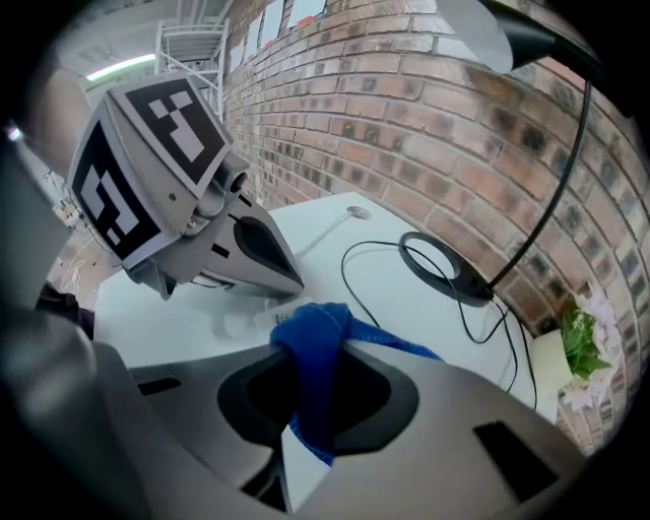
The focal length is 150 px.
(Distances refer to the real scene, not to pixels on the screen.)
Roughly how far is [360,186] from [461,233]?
283mm

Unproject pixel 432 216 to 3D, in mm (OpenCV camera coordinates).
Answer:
(243, -93, 295)

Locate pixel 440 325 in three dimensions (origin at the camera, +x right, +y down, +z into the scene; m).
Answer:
(0.156, 0.090, 0.166)

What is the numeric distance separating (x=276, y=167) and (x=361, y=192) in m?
0.513

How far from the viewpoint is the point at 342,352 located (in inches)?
3.34

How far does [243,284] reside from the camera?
10.6cm

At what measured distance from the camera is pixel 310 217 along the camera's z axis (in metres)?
0.288

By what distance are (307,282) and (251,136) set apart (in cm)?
106.9

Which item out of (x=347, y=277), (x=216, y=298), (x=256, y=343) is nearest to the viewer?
(x=256, y=343)

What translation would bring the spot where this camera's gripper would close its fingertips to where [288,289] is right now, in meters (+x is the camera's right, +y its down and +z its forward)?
(-0.027, -0.022, 0.038)

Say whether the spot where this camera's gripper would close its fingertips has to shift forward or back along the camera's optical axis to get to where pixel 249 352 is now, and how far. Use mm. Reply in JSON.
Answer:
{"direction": "back", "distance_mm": 36}

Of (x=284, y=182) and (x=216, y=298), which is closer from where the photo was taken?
(x=216, y=298)

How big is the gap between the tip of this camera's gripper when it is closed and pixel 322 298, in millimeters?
69

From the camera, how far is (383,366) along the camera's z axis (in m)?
0.061

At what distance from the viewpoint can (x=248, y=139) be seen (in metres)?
0.808

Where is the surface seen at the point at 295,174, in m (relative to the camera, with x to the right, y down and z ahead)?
(-0.121, -0.359, 0.601)

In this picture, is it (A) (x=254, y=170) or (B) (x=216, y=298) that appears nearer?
(B) (x=216, y=298)

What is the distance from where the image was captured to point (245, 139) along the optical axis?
0.842 m

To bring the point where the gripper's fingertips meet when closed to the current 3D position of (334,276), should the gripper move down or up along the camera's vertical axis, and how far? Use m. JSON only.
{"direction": "up", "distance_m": 0.029}

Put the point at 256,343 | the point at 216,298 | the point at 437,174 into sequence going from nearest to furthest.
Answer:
the point at 256,343 → the point at 216,298 → the point at 437,174

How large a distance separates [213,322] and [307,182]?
1.867 feet

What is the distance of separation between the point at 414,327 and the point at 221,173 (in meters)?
0.241

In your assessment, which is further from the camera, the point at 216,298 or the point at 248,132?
the point at 248,132

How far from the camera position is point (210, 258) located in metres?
0.084

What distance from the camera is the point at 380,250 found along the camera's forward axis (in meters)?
0.253

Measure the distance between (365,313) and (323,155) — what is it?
494 millimetres

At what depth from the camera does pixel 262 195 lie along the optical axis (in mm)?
946
